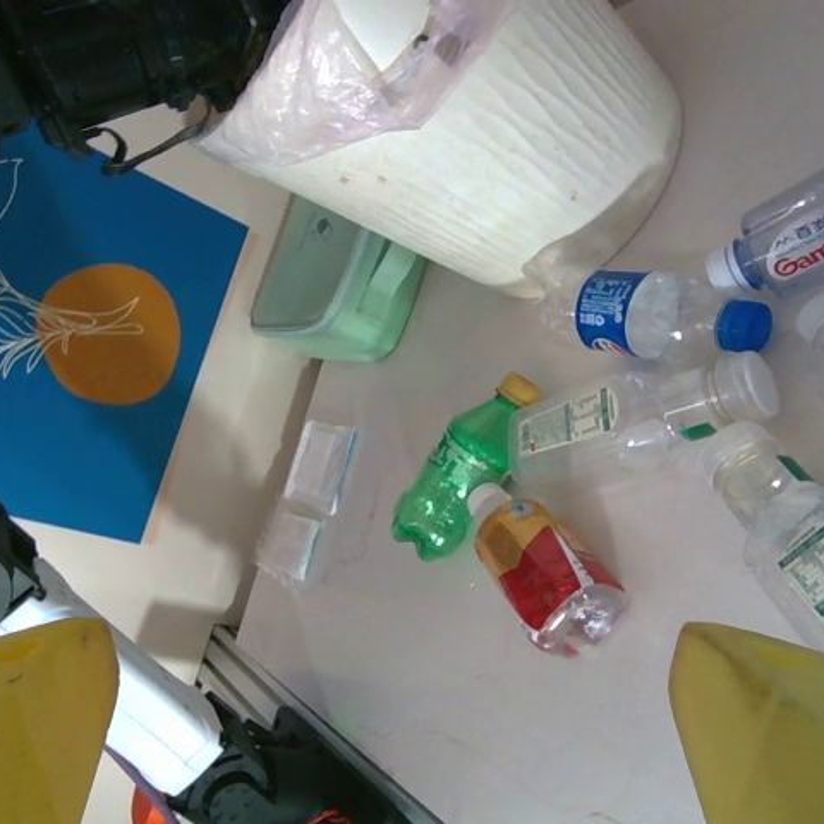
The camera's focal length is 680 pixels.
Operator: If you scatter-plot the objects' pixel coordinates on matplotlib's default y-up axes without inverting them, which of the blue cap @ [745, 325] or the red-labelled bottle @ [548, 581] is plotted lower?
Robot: the blue cap
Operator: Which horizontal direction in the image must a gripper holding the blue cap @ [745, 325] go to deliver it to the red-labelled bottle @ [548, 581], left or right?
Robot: left
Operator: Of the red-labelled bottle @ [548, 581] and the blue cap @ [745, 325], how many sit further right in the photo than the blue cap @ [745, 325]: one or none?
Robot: none
